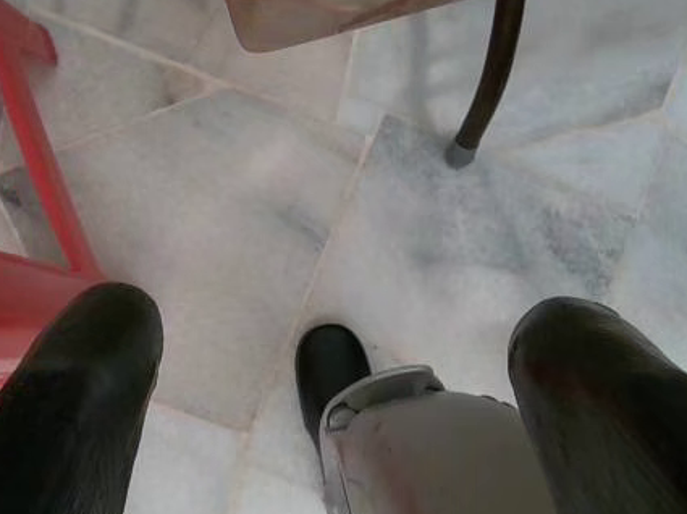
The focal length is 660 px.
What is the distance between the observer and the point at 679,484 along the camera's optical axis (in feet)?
0.216

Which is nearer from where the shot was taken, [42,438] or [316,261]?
[42,438]

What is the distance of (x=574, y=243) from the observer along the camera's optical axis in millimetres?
670

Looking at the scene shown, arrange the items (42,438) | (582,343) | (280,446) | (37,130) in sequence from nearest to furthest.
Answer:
1. (42,438)
2. (582,343)
3. (37,130)
4. (280,446)

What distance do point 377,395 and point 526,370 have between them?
0.853ft

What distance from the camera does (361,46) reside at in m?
0.655

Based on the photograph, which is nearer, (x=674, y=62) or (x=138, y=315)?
(x=138, y=315)

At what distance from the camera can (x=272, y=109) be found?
0.643 metres

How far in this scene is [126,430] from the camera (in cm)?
8.3

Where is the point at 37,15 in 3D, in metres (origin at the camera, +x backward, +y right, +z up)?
(-0.626, -0.295, 0.232)

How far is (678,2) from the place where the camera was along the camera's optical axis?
697mm

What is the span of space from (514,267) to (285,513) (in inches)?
12.88

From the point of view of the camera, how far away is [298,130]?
64.5 centimetres

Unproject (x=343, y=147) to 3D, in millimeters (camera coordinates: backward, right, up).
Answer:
(-649, -2, 104)

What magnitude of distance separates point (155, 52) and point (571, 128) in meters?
0.412

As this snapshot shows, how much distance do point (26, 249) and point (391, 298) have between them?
1.168ft

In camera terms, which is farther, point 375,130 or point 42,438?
point 375,130

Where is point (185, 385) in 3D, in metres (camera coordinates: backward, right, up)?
(-0.614, -0.153, -0.124)

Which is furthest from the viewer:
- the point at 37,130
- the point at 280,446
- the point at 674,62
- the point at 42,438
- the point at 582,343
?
the point at 674,62

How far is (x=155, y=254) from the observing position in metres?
0.622

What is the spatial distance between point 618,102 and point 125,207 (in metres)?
0.495

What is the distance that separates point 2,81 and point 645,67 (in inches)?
23.66

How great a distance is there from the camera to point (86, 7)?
63.0 cm
